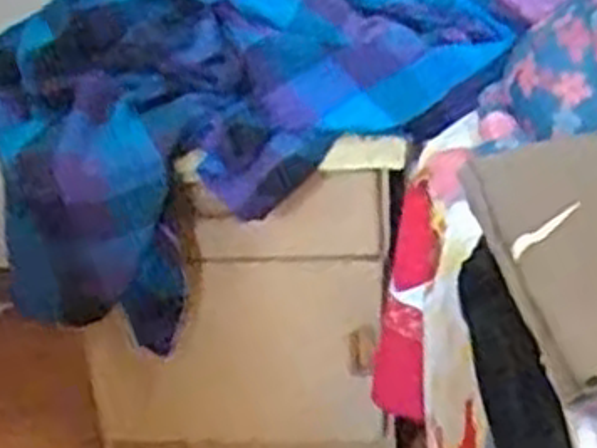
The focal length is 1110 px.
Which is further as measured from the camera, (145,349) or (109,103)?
(145,349)

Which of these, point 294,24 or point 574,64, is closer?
point 574,64

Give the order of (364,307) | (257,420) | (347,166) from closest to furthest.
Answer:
(347,166), (364,307), (257,420)

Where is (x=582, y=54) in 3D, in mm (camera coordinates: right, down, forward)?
(252, -150, 970)

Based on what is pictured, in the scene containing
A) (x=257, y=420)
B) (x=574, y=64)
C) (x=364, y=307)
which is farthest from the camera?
(x=257, y=420)

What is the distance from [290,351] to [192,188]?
0.916ft

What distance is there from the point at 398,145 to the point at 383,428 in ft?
1.374

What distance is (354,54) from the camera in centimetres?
114.1

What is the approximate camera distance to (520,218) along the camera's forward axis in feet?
2.586

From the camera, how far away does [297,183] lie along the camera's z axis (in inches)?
45.05

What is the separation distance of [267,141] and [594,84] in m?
0.343

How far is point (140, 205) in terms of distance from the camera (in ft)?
3.771

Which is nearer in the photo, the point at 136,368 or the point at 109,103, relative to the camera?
the point at 109,103

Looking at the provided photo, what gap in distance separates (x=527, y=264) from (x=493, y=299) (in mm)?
38

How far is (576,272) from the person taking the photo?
75.6 cm

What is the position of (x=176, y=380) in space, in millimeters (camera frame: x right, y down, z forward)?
(-144, 185, 1357)

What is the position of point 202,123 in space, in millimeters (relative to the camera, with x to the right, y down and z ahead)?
(-98, -103, 1144)

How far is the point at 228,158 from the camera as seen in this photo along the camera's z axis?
45.08 inches

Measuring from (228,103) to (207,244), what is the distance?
0.501 ft

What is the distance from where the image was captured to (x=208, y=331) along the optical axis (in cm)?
129.9

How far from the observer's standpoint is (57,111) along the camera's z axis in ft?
3.993

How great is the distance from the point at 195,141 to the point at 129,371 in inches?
13.40

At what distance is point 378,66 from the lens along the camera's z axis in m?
1.136
